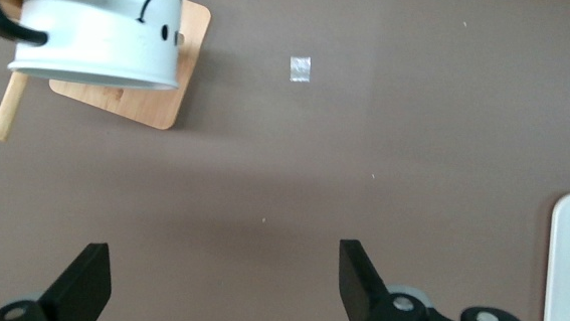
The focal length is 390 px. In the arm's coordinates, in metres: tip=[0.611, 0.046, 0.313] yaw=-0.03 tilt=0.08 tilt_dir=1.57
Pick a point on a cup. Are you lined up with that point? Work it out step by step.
Cup: at (90, 28)
Where the gripper would land: (244, 150)
Offset right in the image ≈ -0.067 m
Offset up in the image ≈ 0.100 m
Image right, in the arm's axes = (cos(yaw), sin(yaw)) = (cos(-0.03), sin(-0.03)) = (1.000, -0.030)
Image up, in the arm's axes = (-sin(yaw), cos(yaw)) = (0.030, 1.000)
Move = offset right × image right + offset up × image up = -0.067 × (1.000, -0.030) + 0.100 × (0.030, 1.000) = (-0.064, 0.102) m
Target = tip + move = (0.611, 0.046) + (-0.064, 0.102) = (0.547, 0.148) m
Distance to move = √((-0.064)² + 0.102²) = 0.120 m
Lined up (within 0.02 m)? 0.120 ≥ 0.02, so no
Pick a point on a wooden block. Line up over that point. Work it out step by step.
Wooden block: at (151, 108)
Where the gripper would land: (244, 150)
Offset right in the image ≈ -0.112 m
Offset up in the image ≈ 0.055 m
Image right, in the arm's axes = (cos(yaw), sin(yaw)) = (cos(-0.03), sin(-0.03)) = (1.000, -0.030)
Image up, in the arm's axes = (-sin(yaw), cos(yaw)) = (0.030, 1.000)
Move = offset right × image right + offset up × image up = -0.112 × (1.000, -0.030) + 0.055 × (0.030, 1.000) = (-0.110, 0.058) m
Target = tip + move = (0.611, 0.046) + (-0.110, 0.058) = (0.501, 0.104) m
Distance to move = √((-0.110)² + 0.058²) = 0.124 m
Lined up to begin with (within 0.02 m)? 0.124 ≥ 0.02, so no
